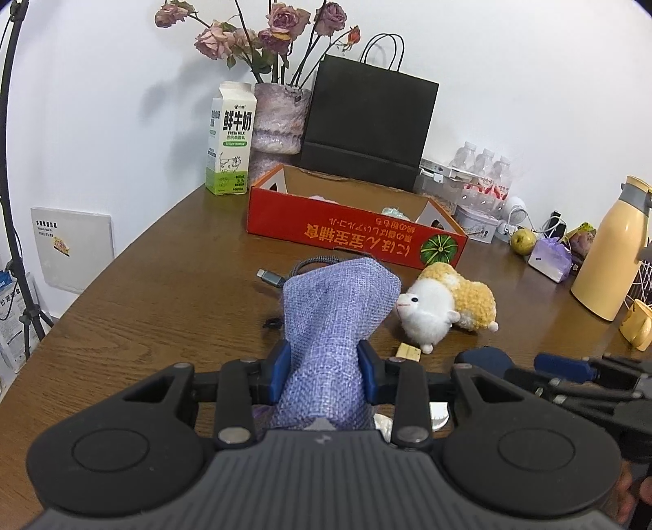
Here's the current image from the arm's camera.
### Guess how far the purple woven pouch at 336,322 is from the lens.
Approx. 5.6 inches.

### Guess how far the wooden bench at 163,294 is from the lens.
Approx. 10.7 inches.

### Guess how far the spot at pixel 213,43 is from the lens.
Approx. 14.7 inches.

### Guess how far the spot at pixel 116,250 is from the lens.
Approx. 31.2 inches.

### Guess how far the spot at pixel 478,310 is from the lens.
Approx. 11.5 inches.

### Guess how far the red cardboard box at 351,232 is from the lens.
Approx. 16.5 inches.

